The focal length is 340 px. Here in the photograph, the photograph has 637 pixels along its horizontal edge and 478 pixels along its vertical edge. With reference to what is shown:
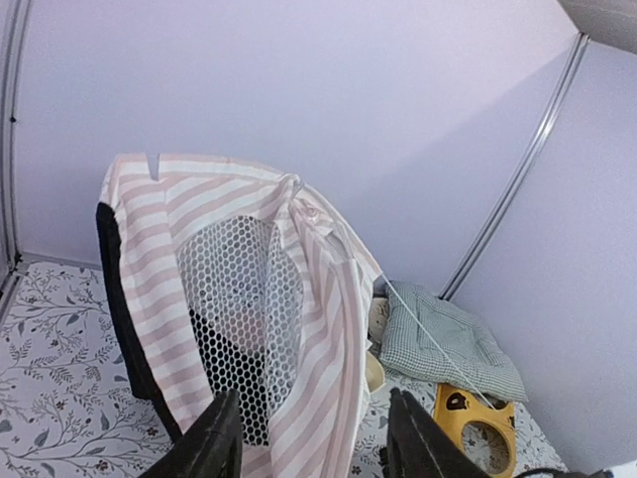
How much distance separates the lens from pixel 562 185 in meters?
0.759

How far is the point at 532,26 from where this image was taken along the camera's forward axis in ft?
2.031

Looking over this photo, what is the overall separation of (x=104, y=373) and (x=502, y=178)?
3.362 feet

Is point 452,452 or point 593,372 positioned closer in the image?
point 452,452

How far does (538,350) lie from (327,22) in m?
0.912

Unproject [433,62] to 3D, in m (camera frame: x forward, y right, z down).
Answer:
(0.612, 0.236, -0.360)

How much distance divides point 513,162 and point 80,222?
1.067 metres

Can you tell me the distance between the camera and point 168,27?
17.12 inches

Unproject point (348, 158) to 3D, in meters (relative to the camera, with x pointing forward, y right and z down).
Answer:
(0.683, 0.061, -0.162)

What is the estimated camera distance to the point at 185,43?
45.9 centimetres

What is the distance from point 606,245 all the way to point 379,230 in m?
0.582

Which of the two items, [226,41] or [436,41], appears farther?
[436,41]

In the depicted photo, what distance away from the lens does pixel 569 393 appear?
2.112ft

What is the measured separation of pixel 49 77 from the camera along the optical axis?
0.398 m

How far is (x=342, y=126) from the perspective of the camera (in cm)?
63.7

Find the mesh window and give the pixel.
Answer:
(241,319)

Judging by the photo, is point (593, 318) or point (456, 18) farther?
point (593, 318)

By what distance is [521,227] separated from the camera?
87.1cm
